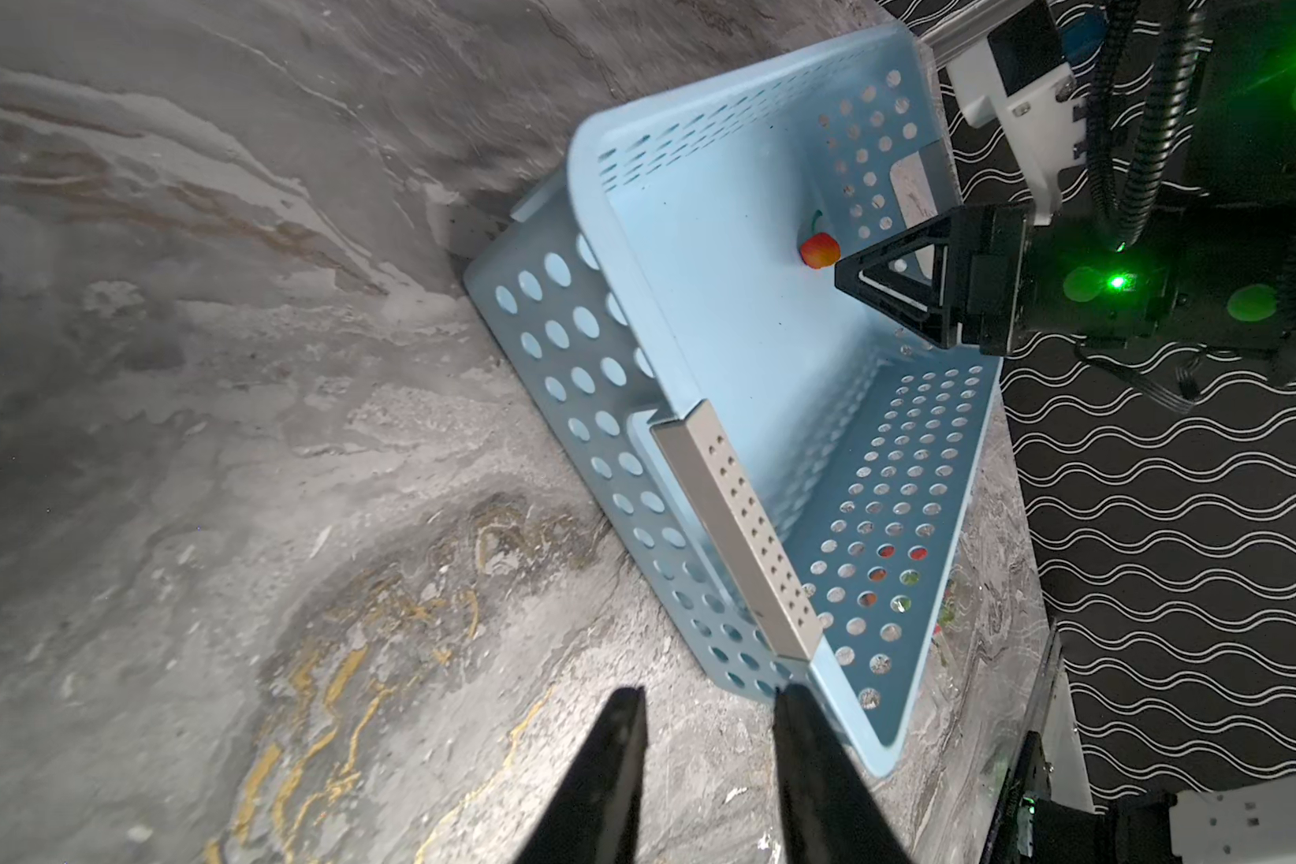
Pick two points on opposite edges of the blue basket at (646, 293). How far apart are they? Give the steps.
True span ≈ 20.7 cm
Edges: (669, 92), (882, 775)
Span in the image = √((882 - 669)² + (775 - 92)²) = 715 px
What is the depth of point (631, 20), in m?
0.252
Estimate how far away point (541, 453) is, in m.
0.190
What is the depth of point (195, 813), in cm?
11.7
